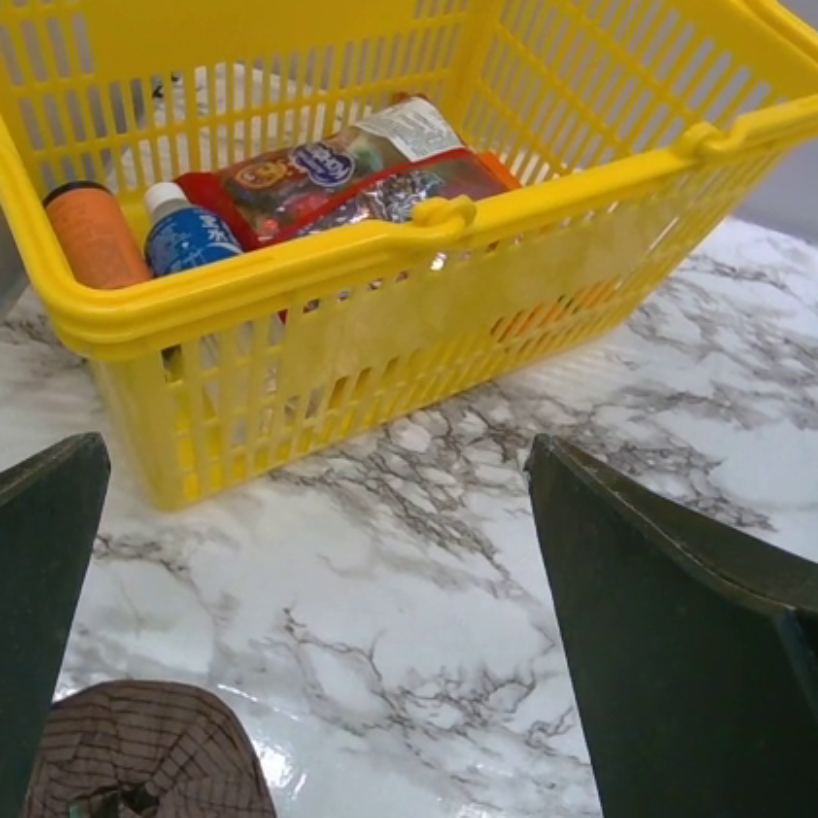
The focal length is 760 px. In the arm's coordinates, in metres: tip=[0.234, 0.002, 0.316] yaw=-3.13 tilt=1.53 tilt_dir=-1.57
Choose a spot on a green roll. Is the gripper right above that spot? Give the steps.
Green roll: at (152, 750)
Spot straight below the gripper: (236, 754)
Offset right in the image ≈ -0.035 m
Offset up in the image ≈ -0.020 m
Image right, in the arm's axes = (cos(yaw), sin(yaw)) = (cos(-3.13), sin(-3.13)) = (-1.000, -0.012)
Image up, in the arm's axes = (-sin(yaw), cos(yaw)) = (0.012, -1.000)
Move = offset right × image right + offset up × image up = -0.035 × (-1.000, -0.012) + (-0.020) × (0.012, -1.000) = (0.035, 0.020) m
Goal = tip + move = (0.234, 0.002) + (0.035, 0.020) = (0.269, 0.022) m
Length of the move = √(0.035² + 0.020²) = 0.040 m
Lined up (within 0.02 m)? 0.040 ≥ 0.02, so no
